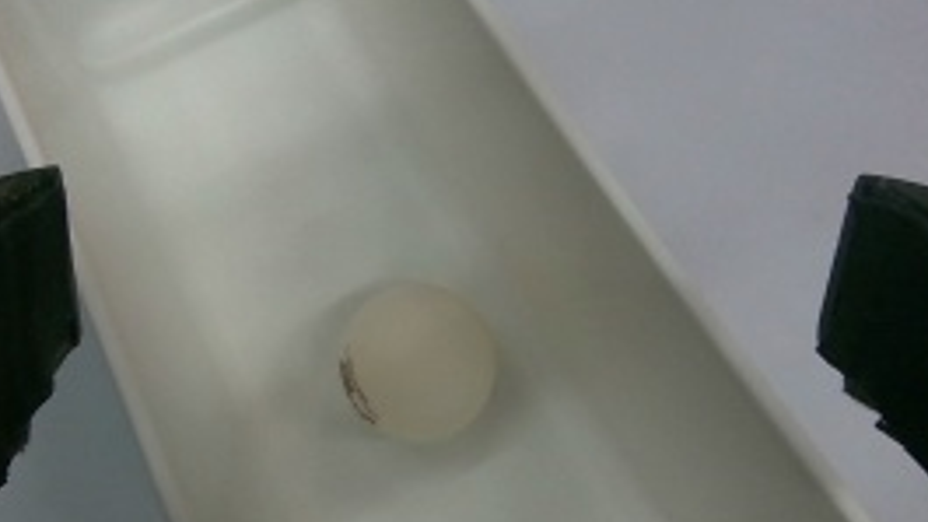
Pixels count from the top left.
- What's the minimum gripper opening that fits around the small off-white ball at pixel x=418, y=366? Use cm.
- 4.5 cm
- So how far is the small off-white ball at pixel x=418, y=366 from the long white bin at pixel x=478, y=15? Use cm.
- Straight line: 10.4 cm.
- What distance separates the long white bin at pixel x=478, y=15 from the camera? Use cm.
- Approximately 15.6 cm.
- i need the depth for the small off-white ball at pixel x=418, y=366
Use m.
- The camera is 0.213 m from the small off-white ball at pixel x=418, y=366.
